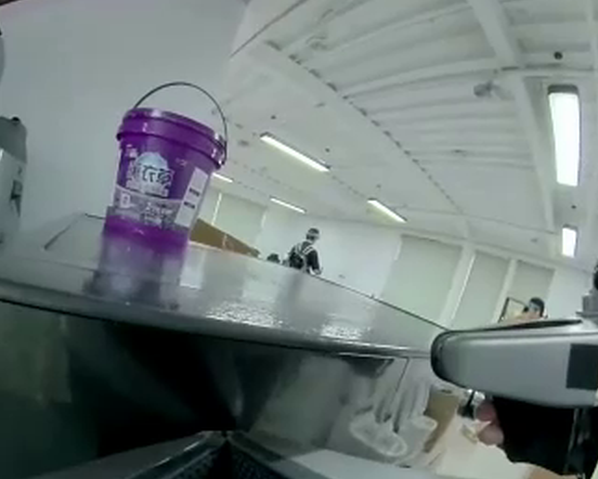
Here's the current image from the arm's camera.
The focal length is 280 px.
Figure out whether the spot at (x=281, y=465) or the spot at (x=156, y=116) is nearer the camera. The spot at (x=281, y=465), by the look of it.
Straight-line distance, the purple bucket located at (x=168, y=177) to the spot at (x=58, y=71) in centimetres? 125.0 centimetres or so.
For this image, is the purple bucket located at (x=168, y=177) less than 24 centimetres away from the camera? Nope.
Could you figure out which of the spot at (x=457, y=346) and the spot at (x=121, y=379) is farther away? The spot at (x=457, y=346) is deeper.
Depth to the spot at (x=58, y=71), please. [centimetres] Approximately 90.4 centimetres.
